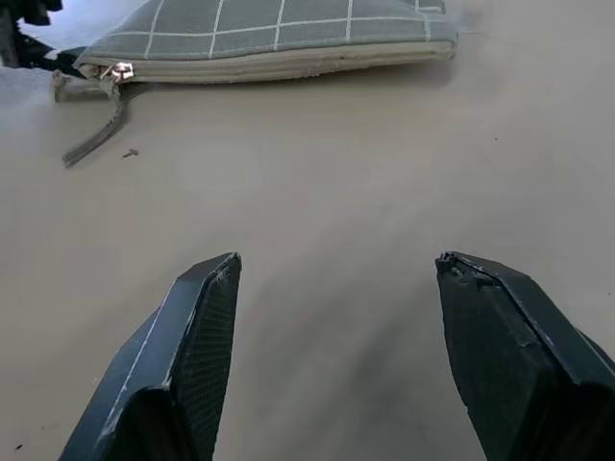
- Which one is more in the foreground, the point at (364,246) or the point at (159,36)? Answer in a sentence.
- The point at (364,246) is in front.
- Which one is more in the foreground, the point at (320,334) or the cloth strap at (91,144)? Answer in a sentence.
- The point at (320,334) is in front.
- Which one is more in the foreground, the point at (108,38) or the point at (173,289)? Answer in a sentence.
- The point at (173,289) is in front.
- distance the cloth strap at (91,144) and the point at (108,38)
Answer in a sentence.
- I'd say 7.5 cm.
